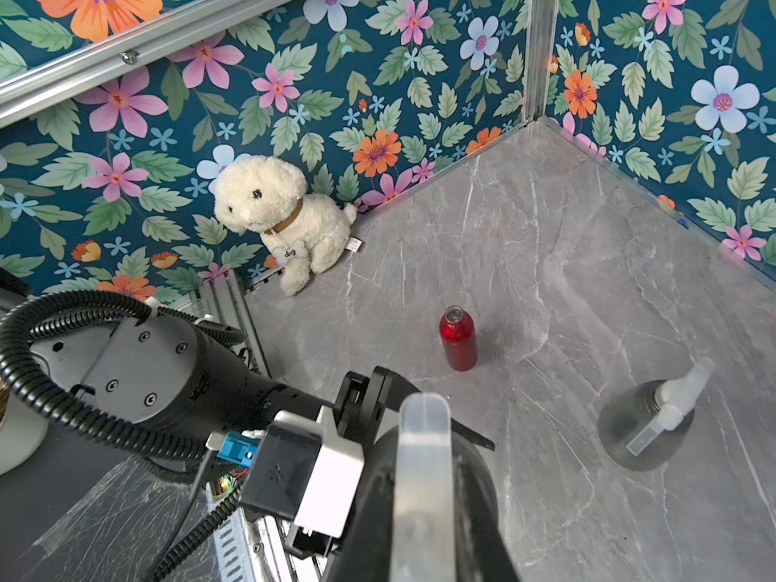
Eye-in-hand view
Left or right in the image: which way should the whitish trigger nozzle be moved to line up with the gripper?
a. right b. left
b

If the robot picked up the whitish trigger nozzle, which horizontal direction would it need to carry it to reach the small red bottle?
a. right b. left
b

